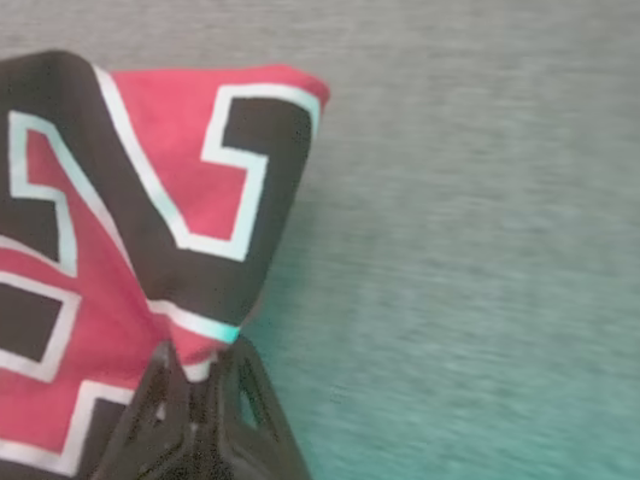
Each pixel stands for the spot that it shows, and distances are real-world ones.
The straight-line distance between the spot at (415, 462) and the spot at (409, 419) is 0.007 meters.
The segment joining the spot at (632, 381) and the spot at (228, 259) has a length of 0.064 meters.
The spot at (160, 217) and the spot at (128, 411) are 0.029 meters apart.
